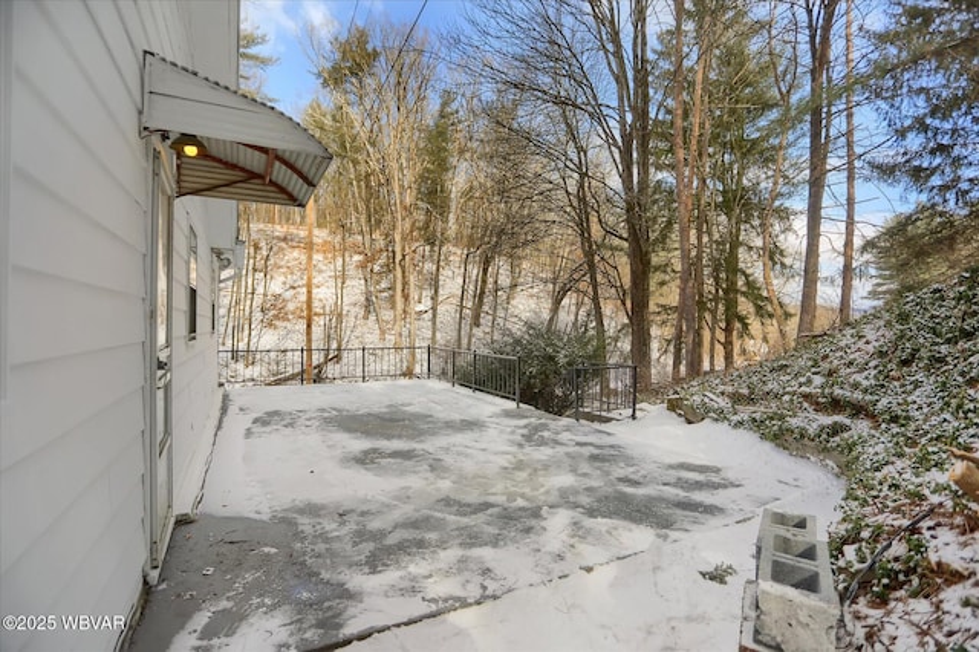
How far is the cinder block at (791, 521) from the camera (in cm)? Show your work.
Endpoints: (760, 521), (817, 526)
Actual size ≈ 23.9 cm
Apparent size = √((817 - 760)² + (526 - 521)²) = 57 px
Focal length ≈ 490 px
Depth = focal length × actual size / apparent size = 490 × 23.9 / 57 = 205.5 cm
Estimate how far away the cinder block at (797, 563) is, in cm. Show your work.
Endpoints: (758, 562), (832, 575)
Actual size ≈ 26.7 cm
Apparent size = √((832 - 758)² + (575 - 562)²) = 75 px
Depth = focal length × actual size / apparent size = 490 × 26.7 / 75 = 174.4 cm
